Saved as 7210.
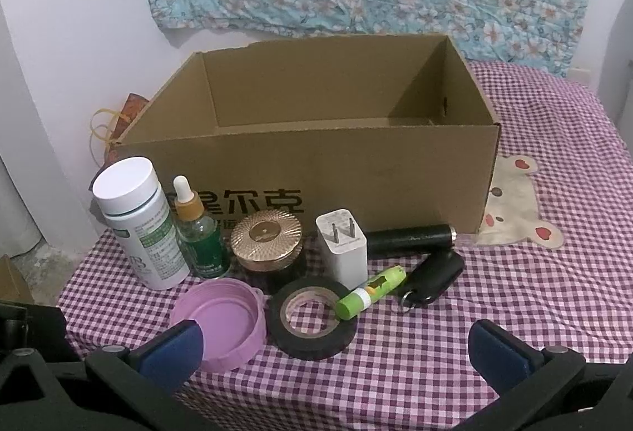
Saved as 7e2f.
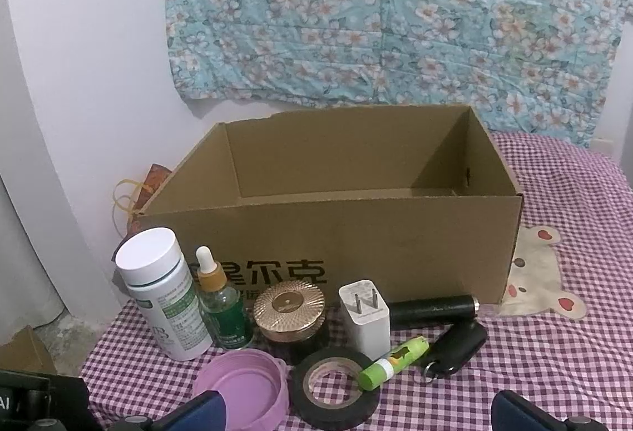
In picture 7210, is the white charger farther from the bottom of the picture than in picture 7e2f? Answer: yes
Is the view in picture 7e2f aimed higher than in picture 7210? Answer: yes
